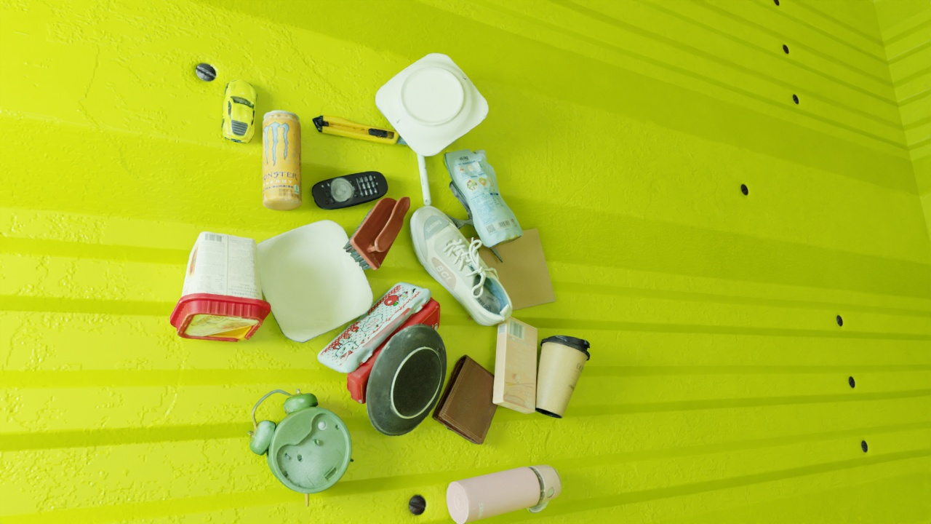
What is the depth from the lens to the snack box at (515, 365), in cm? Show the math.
Opposite edges: (517, 320), (513, 410)
Real span parallel to the image plane ≈ 16.0 cm
Span in the image = √((517 − 513)² + (410 − 320)²) = 90 px
Focal length ≈ 670 px
Distance from the camera = focal length × real span / span in the image = 670 × 16.0 / 90 = 119.1 cm
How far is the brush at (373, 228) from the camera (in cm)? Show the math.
Opposite edges: (404, 196), (363, 269)
Real span parallel to the image plane ≈ 13.3 cm
Span in the image = √((404 − 363)² + (269 − 196)²) = 84 px
Distance from the camera = focal length × real span / span in the image = 670 × 13.3 / 84 = 106.1 cm
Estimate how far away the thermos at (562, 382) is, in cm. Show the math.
Opposite edges: (567, 335), (556, 417)
Real span parallel to the image plane ≈ 14.9 cm
Span in the image = √((567 − 556)² + (417 − 335)²) = 83 px
Distance from the camera = focal length × real span / span in the image = 670 × 14.9 / 83 = 120.3 cm
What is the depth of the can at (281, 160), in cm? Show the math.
Opposite edges: (280, 110), (282, 210)
Real span parallel to the image plane ≈ 15.4 cm
Span in the image = √((282 − 280)² + (210 − 110)²) = 100 px
Distance from the camera = focal length × real span / span in the image = 670 × 15.4 / 100 = 103.2 cm
